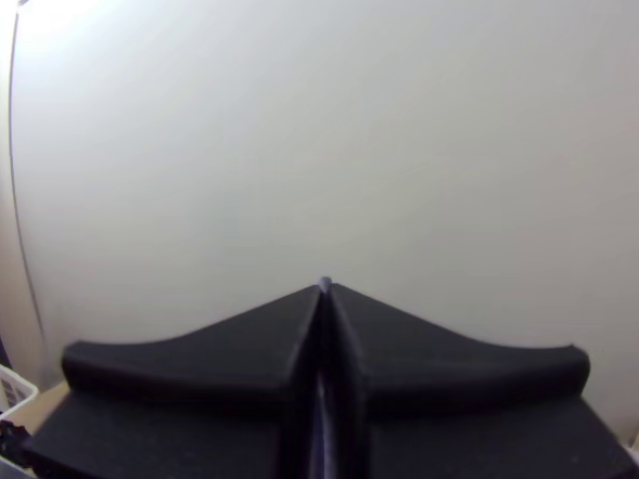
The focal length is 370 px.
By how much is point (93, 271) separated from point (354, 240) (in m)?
0.72

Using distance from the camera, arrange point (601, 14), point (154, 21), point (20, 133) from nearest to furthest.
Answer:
point (601, 14) < point (154, 21) < point (20, 133)

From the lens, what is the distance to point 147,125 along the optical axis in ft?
2.41

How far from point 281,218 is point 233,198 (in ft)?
0.35

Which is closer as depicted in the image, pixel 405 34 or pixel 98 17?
pixel 405 34

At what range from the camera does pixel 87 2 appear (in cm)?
71.3

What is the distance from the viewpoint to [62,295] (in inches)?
38.22

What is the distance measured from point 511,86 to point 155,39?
0.73m

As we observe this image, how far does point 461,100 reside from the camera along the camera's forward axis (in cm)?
56.3

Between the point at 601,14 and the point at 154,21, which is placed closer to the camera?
the point at 601,14

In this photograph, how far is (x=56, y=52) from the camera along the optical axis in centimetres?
77.7

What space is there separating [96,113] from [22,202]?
51.6 cm

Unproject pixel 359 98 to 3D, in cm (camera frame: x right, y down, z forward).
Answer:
(6.9, -24.3, 60.8)

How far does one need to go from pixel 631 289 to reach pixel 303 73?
78.2 centimetres

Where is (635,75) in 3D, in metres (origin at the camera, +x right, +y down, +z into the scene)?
(0.589, -0.283, 0.452)

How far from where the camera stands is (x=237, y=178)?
705 mm

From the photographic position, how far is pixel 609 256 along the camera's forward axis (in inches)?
21.77

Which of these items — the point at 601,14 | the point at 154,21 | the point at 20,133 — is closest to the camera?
the point at 601,14

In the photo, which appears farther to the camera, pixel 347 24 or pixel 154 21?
pixel 154 21

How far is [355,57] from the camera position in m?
0.59

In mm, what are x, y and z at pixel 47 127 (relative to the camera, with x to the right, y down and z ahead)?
(-805, -301, 842)

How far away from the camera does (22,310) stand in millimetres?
1107

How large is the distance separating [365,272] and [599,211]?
460mm
